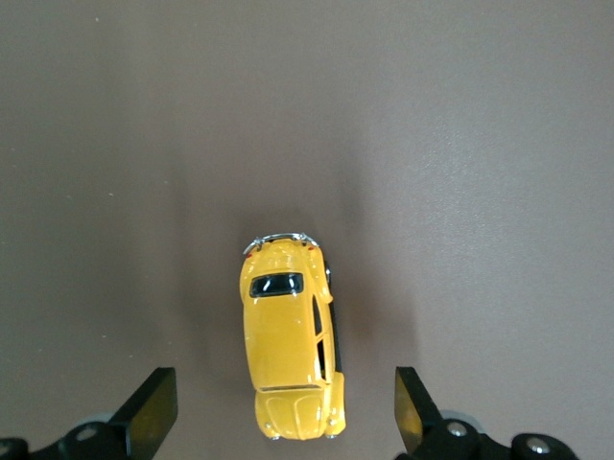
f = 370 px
Relative to the gripper's fingertips, the yellow beetle car at column 290, row 346 is positioned 0.1 centimetres to the right, 0.9 centimetres up and 0.9 centimetres forward.
